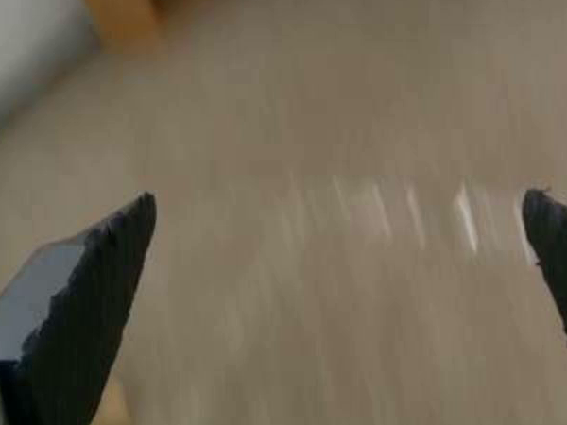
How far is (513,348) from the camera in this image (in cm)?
52.1

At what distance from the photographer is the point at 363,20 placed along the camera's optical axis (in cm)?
117.0

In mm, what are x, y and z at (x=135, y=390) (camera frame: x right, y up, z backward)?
(-211, -191, -669)

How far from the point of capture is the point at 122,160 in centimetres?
112.3

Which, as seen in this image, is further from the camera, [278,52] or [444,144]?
[278,52]

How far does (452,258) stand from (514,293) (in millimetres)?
91

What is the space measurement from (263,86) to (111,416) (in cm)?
68.0

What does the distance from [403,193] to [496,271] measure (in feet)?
0.616

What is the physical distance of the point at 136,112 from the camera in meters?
1.270

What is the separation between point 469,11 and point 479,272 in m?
0.607

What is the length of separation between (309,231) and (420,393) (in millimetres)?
290

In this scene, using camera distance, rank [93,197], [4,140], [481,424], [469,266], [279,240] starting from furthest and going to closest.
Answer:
[4,140] → [93,197] → [279,240] → [469,266] → [481,424]

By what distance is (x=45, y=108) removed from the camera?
1.518 metres

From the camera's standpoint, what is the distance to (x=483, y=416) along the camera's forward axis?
0.486 meters

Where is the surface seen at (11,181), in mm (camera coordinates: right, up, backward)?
(-719, 61, -1255)

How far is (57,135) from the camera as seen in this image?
1.355 meters

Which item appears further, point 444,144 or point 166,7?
point 166,7

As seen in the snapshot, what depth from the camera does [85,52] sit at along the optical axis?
1.747 metres

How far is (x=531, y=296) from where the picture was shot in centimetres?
55.2

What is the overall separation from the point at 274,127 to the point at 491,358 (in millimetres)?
598

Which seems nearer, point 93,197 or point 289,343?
point 289,343

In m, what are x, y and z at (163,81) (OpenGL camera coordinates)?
(-0.342, 0.281, -1.337)

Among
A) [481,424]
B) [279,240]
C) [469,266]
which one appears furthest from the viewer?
[279,240]
